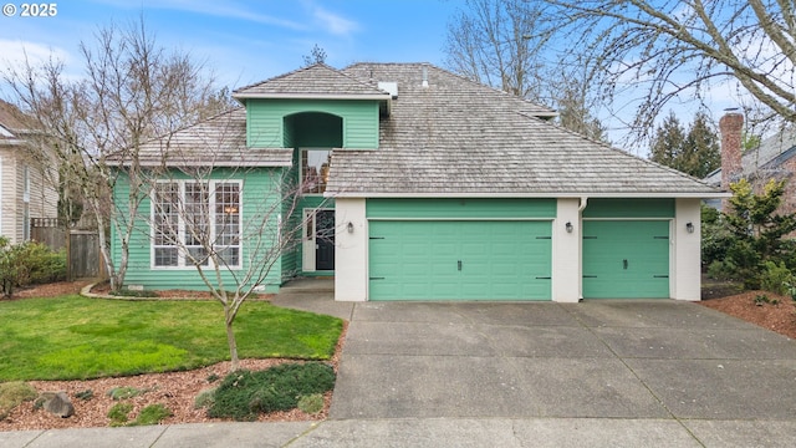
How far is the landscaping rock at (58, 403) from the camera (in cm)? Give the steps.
Opposite edges: (42, 406), (74, 406)
Physical size ≈ 32.4 cm
Size in pixels = 74 - 42 = 32 px
Focal length ≈ 440 px
Depth = focal length * physical size / size in pixels = 440 * 32.4 / 32 = 445.5 cm
